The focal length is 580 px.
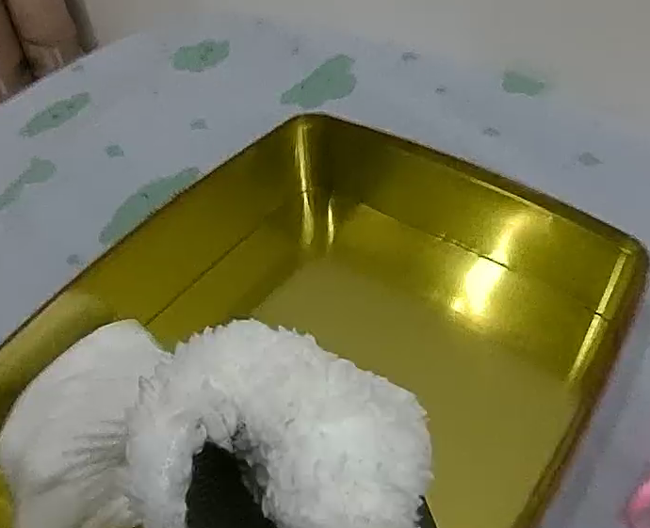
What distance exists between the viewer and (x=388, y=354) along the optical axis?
0.235 meters

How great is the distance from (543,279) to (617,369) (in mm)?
52

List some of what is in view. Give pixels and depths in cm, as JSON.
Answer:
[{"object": "white knit glove", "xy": [70, 447], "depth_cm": 16.5}, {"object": "gold metal tin", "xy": [531, 278], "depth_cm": 25.2}]

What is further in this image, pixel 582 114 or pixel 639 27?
pixel 582 114

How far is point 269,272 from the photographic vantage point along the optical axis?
273 mm

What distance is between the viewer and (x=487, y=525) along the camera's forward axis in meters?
0.180

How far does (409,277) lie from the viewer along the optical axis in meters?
0.262

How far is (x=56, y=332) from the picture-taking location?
0.201 meters

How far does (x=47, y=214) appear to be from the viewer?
0.314 metres

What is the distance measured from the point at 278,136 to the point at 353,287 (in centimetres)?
7.9

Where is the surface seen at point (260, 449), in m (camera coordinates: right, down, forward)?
(-0.010, 0.030, 0.091)

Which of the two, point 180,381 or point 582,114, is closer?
point 180,381

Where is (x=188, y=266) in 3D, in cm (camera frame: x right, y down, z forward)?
(-5.9, 0.1, 25.1)

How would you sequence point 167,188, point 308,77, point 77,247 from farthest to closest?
point 308,77 → point 167,188 → point 77,247

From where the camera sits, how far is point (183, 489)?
8.6 cm

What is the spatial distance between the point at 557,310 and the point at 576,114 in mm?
178

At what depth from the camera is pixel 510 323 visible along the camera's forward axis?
0.786 feet

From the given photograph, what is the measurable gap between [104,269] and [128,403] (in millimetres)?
64
